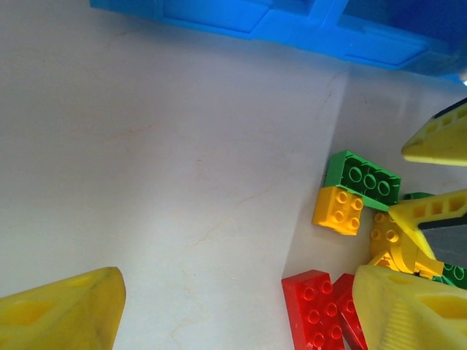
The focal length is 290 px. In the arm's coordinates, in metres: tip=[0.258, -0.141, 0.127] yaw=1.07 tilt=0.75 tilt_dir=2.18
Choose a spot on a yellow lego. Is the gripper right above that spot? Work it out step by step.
Yellow lego: at (338, 209)
Going straight down, the gripper lands at: (175, 258)
Offset right in the image ≈ 0.124 m
Offset up in the image ≈ 0.035 m
Image right, in the arm's axes = (cos(yaw), sin(yaw)) = (cos(1.07), sin(1.07)) = (0.480, 0.877)
Image up, in the arm's axes = (-sin(yaw), cos(yaw)) = (-0.877, 0.480)
Move = offset right × image right + offset up × image up = 0.124 × (0.480, 0.877) + 0.035 × (-0.877, 0.480) = (0.029, 0.126) m
New position = tip + move = (0.258, -0.141) + (0.029, 0.126) = (0.287, -0.015) m
Length of the move = √(0.029² + 0.126²) = 0.129 m
Lined up (within 0.02 m)? 0.129 ≥ 0.02, so no
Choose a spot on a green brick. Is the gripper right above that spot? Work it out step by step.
Green brick: at (351, 173)
Going straight down, the gripper lands at: (175, 258)
Offset right in the image ≈ 0.141 m
Offset up in the image ≈ 0.066 m
Image right, in the arm's axes = (cos(yaw), sin(yaw)) = (cos(1.07), sin(1.07)) = (0.480, 0.877)
Image up, in the arm's axes = (-sin(yaw), cos(yaw)) = (-0.877, 0.480)
Move = offset right × image right + offset up × image up = 0.141 × (0.480, 0.877) + 0.066 × (-0.877, 0.480) = (0.010, 0.155) m
New position = tip + move = (0.258, -0.141) + (0.010, 0.155) = (0.268, 0.014) m
Length of the move = √(0.010² + 0.155²) = 0.155 m
Lined up (within 0.02 m)? 0.155 ≥ 0.02, so no
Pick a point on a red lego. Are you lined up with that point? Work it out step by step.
Red lego: at (310, 302)
Going straight down, the gripper lands at: (175, 258)
Offset right in the image ≈ 0.094 m
Offset up in the image ≈ -0.033 m
Image right, in the arm's axes = (cos(yaw), sin(yaw)) = (cos(1.07), sin(1.07)) = (0.480, 0.877)
Image up, in the arm's axes = (-sin(yaw), cos(yaw)) = (-0.877, 0.480)
Move = offset right × image right + offset up × image up = 0.094 × (0.480, 0.877) + (-0.033) × (-0.877, 0.480) = (0.074, 0.067) m
New position = tip + move = (0.258, -0.141) + (0.074, 0.067) = (0.332, -0.074) m
Length of the move = √(0.074² + 0.067²) = 0.100 m
Lined up (within 0.02 m)? 0.100 ≥ 0.02, so no
